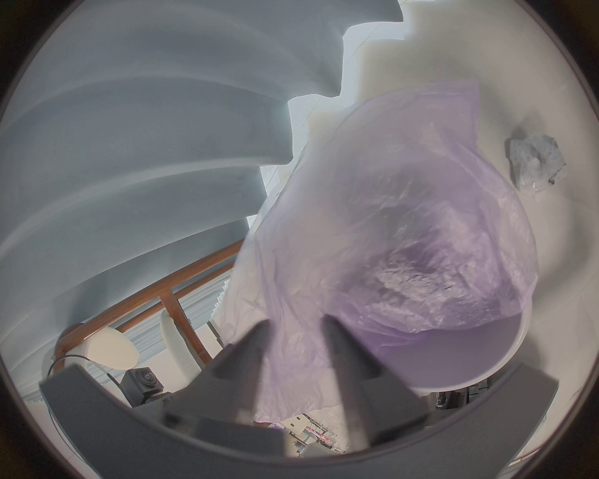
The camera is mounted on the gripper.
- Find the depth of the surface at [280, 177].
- That's 476 millimeters.
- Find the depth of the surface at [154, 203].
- That's 250 millimeters.
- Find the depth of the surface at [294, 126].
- That's 367 millimeters.
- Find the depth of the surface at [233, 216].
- That's 402 millimeters.
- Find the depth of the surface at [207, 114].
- That's 189 millimeters.
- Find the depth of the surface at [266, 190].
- That's 503 millimeters.
